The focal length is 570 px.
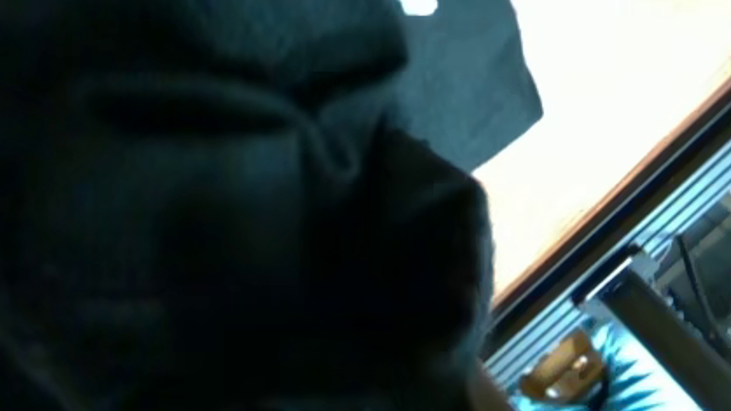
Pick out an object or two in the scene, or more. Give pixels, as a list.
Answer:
- black T-shirt (184, 200)

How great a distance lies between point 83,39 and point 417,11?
0.074 metres

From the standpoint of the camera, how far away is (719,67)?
0.795 feet

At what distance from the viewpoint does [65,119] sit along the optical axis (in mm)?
109

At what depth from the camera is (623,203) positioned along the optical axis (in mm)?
285

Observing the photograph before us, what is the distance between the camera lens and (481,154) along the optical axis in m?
0.196

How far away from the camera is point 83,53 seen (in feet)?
0.343

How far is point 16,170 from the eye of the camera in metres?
0.111

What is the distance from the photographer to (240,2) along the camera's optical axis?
110 mm

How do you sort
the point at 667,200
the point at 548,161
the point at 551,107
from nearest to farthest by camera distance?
the point at 551,107, the point at 548,161, the point at 667,200

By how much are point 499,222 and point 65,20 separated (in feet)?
0.612

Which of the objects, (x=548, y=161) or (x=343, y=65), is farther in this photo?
(x=548, y=161)

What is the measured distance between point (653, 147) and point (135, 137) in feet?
0.791

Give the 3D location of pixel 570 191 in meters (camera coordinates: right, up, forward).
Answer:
(0.095, 0.007, 0.258)

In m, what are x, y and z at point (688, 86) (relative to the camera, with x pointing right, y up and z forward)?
(0.144, 0.053, 0.241)

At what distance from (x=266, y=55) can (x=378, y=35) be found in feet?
0.092

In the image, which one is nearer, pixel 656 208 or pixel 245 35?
pixel 245 35

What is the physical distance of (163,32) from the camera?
107mm
